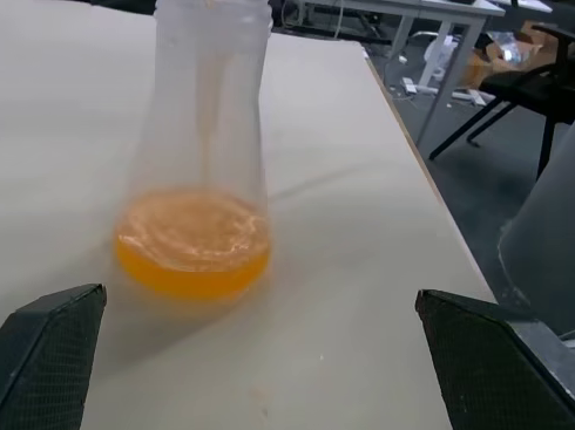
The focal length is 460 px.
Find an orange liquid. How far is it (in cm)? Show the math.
Position in the image: (191, 243)
Edges: (115, 243), (269, 243)
Size in the image = 269 - 115 = 154 px
Physical size ≈ 8.4 cm
Distance from the camera = focal length * physical size / size in the image = 460 * 8.4 / 154 = 25.1 cm
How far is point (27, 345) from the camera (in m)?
0.068
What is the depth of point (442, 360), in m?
0.091
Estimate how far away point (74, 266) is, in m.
0.238
